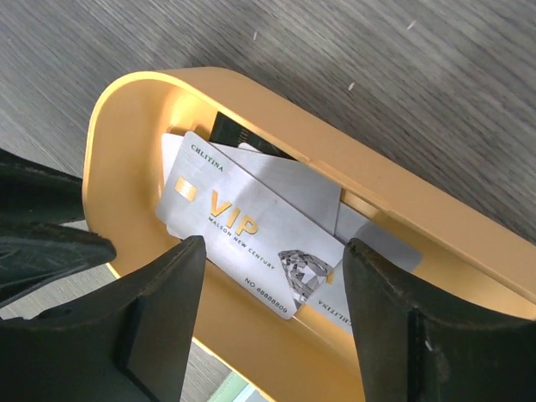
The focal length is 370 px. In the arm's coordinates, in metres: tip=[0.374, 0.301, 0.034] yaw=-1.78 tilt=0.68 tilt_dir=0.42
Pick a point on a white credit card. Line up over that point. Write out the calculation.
White credit card: pixel (269, 246)
Going straight down, the gripper lands at: (282, 235)
Error right in the picture ≈ -0.007 m
Error up in the picture ≈ -0.008 m
Picture right, in the arm's axes = (cos(yaw), sin(yaw)) = (cos(-1.78), sin(-1.78)) = (-0.208, -0.978)
Picture up, in the arm's axes = (-sin(yaw), cos(yaw)) = (0.978, -0.208)
Move = error right * picture right + error up * picture up = -0.007 * (-0.208, -0.978) + (-0.008) * (0.978, -0.208) = (-0.006, 0.009) m
New position = tip + move = (0.374, 0.301) + (-0.006, 0.009) = (0.368, 0.310) m
Length of the move = sqrt((-0.006)^2 + 0.009^2) = 0.011 m
Lined up before the move (within 0.02 m)? 0.011 < 0.02, so yes
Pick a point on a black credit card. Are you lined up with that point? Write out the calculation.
Black credit card: pixel (228, 135)
Going straight down, the gripper lands at: (282, 235)
Error right in the picture ≈ -0.024 m
Error up in the picture ≈ 0.041 m
Picture right, in the arm's axes = (cos(yaw), sin(yaw)) = (cos(-1.78), sin(-1.78)) = (-0.208, -0.978)
Picture up, in the arm's axes = (-sin(yaw), cos(yaw)) = (0.978, -0.208)
Move = error right * picture right + error up * picture up = -0.024 * (-0.208, -0.978) + 0.041 * (0.978, -0.208) = (0.045, 0.015) m
New position = tip + move = (0.374, 0.301) + (0.045, 0.015) = (0.419, 0.316) m
Length of the move = sqrt(0.045^2 + 0.015^2) = 0.047 m
Lined up (within 0.02 m)? 0.047 >= 0.02, so no
